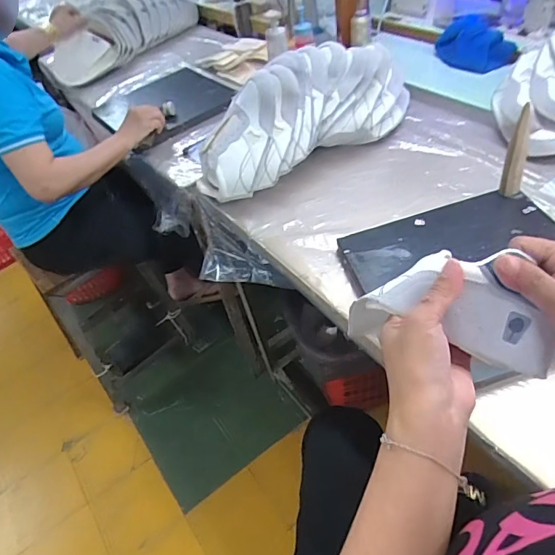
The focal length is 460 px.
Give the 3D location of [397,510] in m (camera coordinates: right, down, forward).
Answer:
(0.075, 0.145, 0.286)

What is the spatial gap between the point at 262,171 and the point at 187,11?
1080 millimetres

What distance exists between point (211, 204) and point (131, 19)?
35.95 inches

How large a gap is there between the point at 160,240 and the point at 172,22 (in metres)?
0.914

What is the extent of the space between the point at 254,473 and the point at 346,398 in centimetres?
32.1

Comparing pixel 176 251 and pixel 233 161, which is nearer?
pixel 233 161

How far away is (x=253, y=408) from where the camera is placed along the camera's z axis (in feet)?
4.814

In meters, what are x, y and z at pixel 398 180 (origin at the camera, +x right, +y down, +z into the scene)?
(0.217, -0.174, 0.826)

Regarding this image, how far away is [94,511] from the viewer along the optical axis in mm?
1220

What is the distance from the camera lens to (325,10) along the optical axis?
141.0 cm

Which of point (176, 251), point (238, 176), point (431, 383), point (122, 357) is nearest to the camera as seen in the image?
point (431, 383)

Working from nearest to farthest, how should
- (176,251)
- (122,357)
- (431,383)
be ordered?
(431,383) → (176,251) → (122,357)

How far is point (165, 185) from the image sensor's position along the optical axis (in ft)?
3.299

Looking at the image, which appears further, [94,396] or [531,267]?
[94,396]

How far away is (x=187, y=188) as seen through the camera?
93.2 cm

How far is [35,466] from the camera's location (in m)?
1.344

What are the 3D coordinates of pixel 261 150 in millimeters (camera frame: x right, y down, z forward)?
(-27, -222, 800)

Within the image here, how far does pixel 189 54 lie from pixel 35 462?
1320 mm

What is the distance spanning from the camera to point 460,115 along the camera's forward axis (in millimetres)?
922

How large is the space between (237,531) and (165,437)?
360 millimetres

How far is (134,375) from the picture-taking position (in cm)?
140.1

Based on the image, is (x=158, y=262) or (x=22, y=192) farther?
(x=158, y=262)

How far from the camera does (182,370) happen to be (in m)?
1.468
